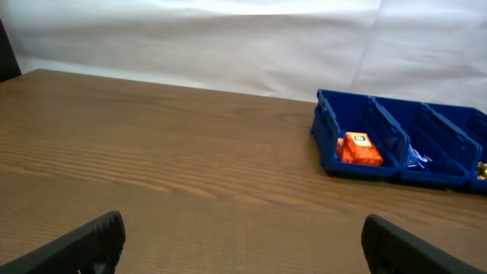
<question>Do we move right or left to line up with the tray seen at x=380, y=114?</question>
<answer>I'm going with right.</answer>
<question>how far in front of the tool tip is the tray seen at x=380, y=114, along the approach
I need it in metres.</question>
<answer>The tray seen at x=380, y=114 is 0.32 m ahead.</answer>
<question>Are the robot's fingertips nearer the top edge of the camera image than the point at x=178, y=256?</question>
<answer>Yes.</answer>
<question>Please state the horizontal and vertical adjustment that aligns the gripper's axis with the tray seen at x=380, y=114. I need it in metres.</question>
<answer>To center the tray seen at x=380, y=114 on the tool axis, the gripper moves 0.21 m to the right and 0.07 m down.</answer>
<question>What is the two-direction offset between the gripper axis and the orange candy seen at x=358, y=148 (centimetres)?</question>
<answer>You'd move 16 cm to the right and 10 cm down.</answer>
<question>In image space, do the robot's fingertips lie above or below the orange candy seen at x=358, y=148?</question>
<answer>The robot's fingertips appear below the orange candy seen at x=358, y=148 in the camera image.</answer>
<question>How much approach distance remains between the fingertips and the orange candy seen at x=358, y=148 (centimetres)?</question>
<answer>Around 26 cm to go.</answer>
